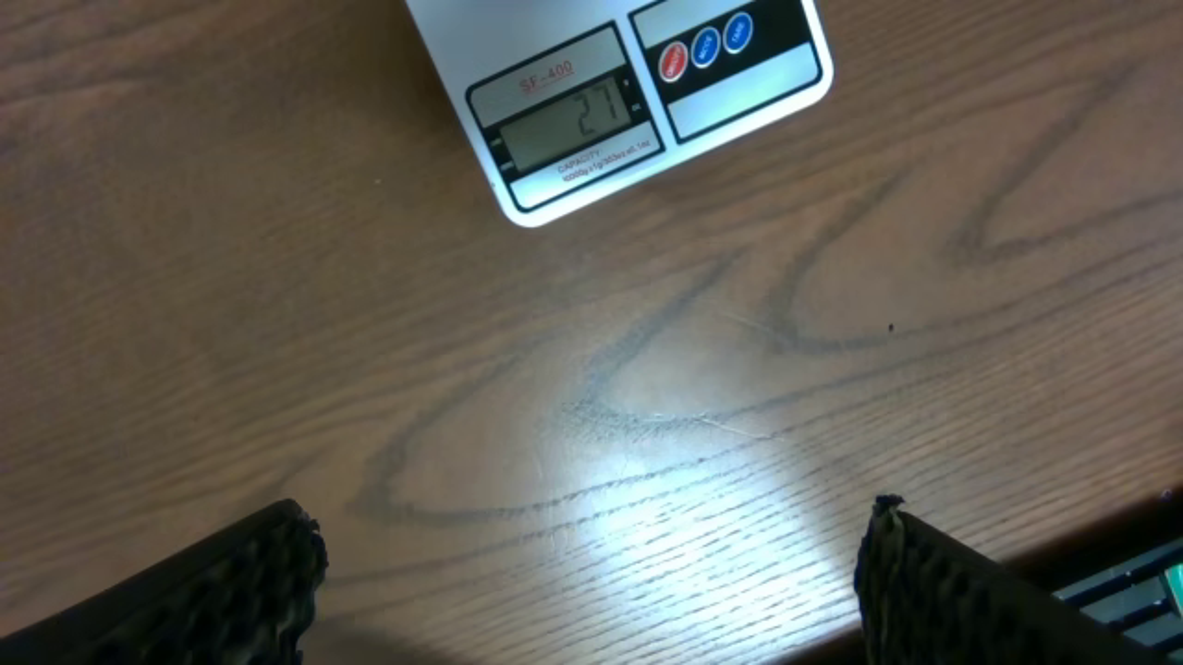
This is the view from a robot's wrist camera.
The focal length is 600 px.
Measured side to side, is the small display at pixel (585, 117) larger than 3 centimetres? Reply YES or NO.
NO

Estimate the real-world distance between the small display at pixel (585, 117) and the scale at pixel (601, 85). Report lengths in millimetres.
14

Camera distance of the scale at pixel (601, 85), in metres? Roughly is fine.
0.25

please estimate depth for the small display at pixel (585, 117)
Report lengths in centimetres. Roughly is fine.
25

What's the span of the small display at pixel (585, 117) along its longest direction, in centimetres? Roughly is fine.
5

